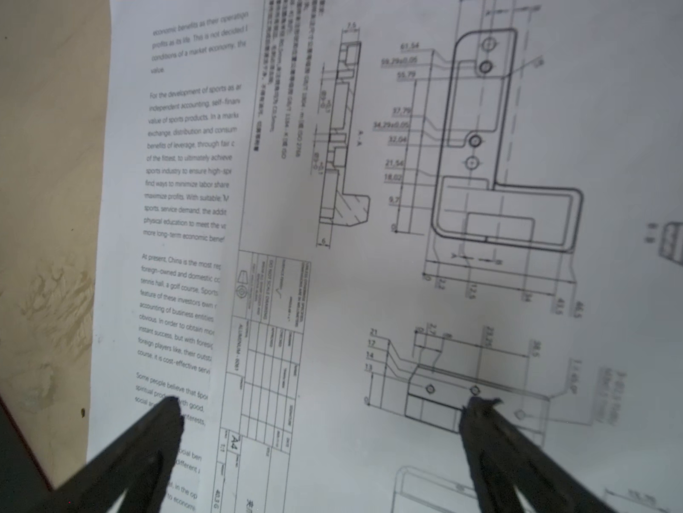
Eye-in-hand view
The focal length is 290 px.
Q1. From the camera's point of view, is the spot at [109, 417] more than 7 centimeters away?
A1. Yes

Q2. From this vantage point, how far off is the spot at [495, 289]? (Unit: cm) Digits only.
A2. 11.5

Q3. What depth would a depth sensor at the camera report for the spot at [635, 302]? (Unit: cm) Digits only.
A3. 10.4

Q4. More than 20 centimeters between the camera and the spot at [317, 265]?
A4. No

